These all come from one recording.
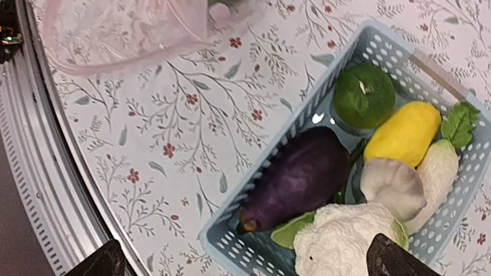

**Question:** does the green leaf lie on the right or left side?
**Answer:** right

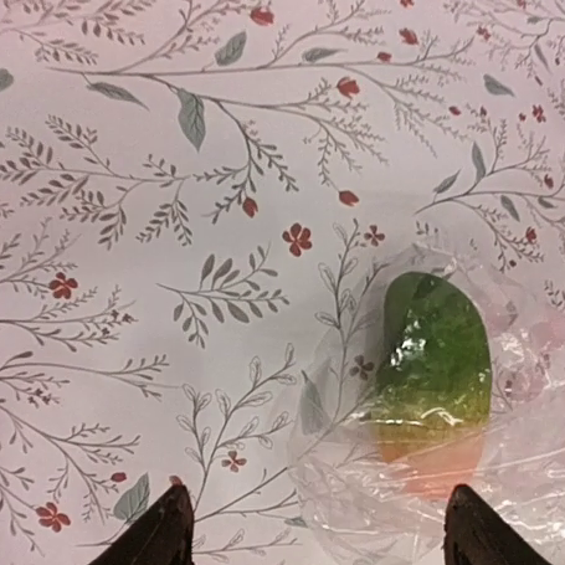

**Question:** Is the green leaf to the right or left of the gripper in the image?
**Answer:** left

